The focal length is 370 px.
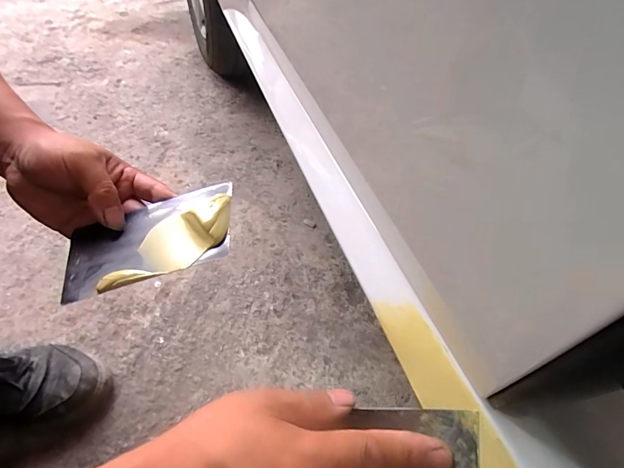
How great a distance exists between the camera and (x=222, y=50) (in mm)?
856

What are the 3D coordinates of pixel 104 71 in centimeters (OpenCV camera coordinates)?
(-59.1, -46.3, 104.6)

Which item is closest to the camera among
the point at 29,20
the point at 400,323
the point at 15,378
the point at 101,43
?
the point at 400,323

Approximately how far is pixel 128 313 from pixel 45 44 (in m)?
1.116

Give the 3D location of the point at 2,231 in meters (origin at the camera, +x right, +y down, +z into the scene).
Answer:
(-0.539, -0.004, 0.641)

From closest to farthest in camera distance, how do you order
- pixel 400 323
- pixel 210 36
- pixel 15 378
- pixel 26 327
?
pixel 400 323
pixel 15 378
pixel 26 327
pixel 210 36

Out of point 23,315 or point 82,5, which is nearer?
point 23,315

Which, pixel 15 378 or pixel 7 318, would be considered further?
pixel 7 318

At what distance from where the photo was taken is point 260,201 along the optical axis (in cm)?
69.8

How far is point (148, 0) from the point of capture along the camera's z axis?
142.1 cm

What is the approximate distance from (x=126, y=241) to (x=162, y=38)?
1182 mm

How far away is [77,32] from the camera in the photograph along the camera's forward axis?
4.025 ft

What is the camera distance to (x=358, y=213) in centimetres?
28.9

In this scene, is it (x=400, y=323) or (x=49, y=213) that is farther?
(x=49, y=213)

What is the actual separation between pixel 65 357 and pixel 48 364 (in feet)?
0.061

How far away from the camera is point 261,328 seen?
53.4 centimetres

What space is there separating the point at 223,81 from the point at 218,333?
0.739m

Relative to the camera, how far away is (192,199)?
305 millimetres

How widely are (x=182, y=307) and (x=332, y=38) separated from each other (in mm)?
486

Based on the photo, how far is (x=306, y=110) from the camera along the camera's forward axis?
0.369 meters

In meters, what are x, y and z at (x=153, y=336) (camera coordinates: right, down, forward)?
(-0.222, 0.144, 0.516)

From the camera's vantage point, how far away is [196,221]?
11.26 inches

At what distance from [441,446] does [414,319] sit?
7.0 centimetres
